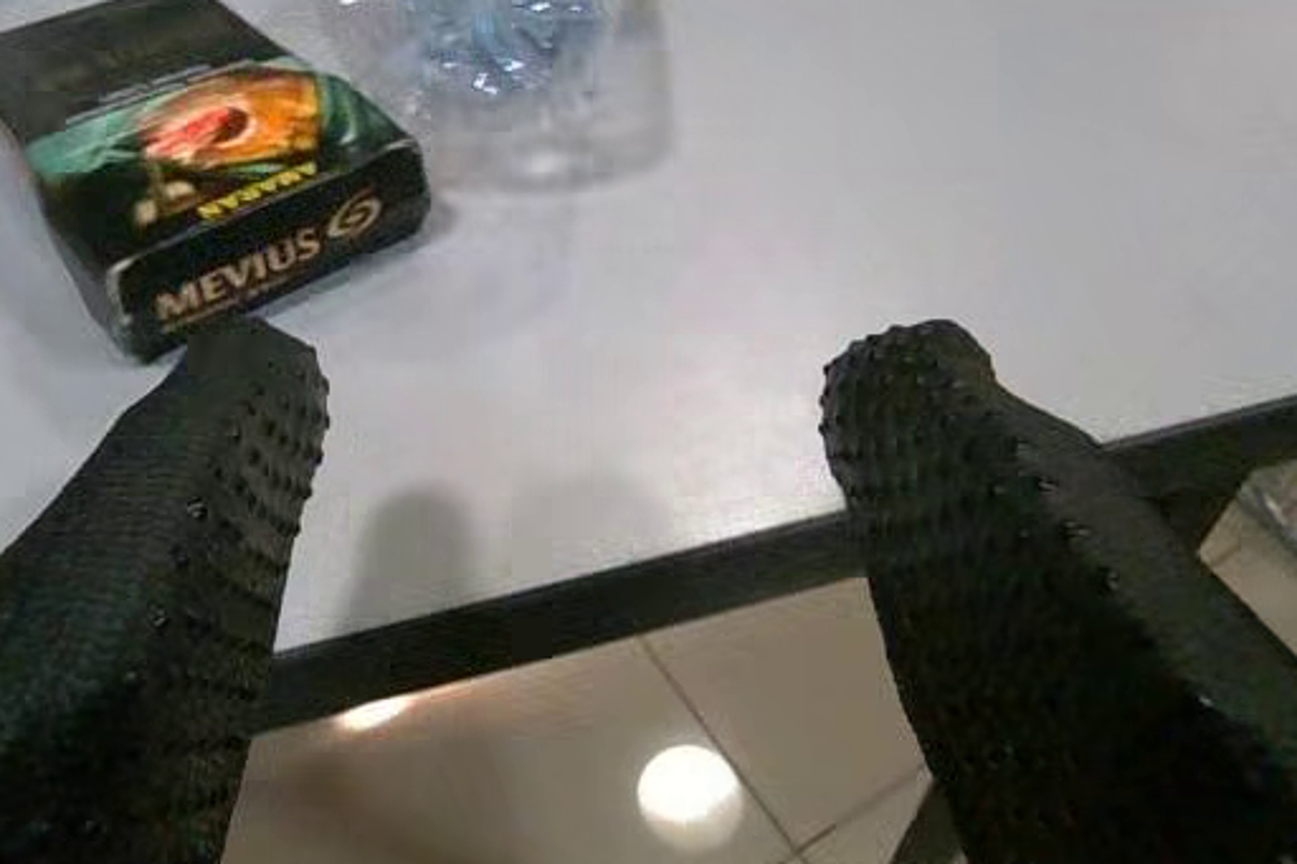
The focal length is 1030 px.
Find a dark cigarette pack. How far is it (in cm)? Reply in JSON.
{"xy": [216, 173], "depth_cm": 17.5}
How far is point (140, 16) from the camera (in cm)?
21.9
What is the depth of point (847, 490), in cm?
10.1
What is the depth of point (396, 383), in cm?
16.9
